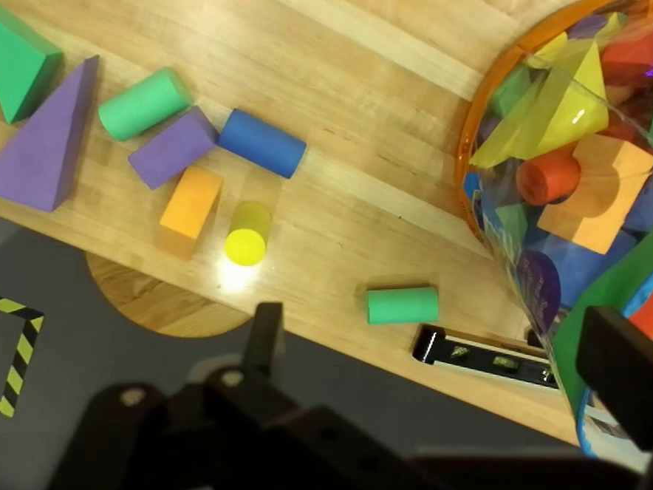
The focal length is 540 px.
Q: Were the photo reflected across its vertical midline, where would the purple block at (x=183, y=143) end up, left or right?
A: right
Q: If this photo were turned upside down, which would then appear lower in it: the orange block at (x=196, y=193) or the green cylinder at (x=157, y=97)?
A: the green cylinder
